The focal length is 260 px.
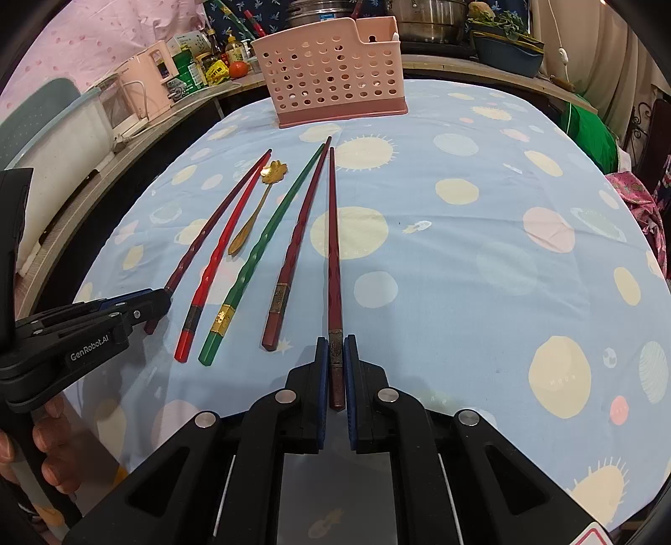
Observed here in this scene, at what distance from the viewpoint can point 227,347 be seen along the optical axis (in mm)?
141

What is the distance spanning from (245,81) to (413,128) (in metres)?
0.669

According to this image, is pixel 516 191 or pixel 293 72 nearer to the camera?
pixel 516 191

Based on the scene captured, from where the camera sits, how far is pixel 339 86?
0.263 meters

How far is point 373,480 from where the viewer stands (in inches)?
3.49

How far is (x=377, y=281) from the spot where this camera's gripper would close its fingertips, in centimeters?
4.7

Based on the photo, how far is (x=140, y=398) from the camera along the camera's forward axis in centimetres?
12.8

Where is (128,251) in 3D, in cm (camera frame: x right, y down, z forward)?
(-24.5, -3.6, 23.0)

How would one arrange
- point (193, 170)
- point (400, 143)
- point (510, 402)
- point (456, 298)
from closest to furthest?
point (510, 402) < point (456, 298) < point (400, 143) < point (193, 170)

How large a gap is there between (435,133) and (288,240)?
20.3cm

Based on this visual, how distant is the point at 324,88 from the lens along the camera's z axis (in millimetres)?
267

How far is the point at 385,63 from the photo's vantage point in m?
0.233

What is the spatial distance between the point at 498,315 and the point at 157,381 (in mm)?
213

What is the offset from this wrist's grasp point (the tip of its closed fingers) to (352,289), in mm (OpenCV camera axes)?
(8, -32, 18)

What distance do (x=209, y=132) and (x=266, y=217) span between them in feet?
1.289

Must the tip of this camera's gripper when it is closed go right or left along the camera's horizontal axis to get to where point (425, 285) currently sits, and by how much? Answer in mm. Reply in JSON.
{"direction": "right", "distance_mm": 48}

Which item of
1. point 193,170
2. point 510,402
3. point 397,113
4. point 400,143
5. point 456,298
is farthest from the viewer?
point 193,170

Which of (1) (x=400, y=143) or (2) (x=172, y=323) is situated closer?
(2) (x=172, y=323)

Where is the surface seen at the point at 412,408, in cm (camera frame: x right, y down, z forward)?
(2.2, 3.6, 6.6)

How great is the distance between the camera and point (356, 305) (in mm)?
141

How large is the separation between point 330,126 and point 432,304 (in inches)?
10.42

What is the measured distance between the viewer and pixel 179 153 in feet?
1.803

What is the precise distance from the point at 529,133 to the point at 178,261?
43.2 cm

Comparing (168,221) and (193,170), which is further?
(193,170)

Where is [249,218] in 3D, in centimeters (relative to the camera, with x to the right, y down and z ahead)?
(-7.4, -5.3, 20.6)

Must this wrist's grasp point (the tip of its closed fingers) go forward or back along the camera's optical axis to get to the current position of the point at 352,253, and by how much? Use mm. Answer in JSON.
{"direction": "forward", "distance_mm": 34}

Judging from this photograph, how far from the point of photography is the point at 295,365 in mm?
128
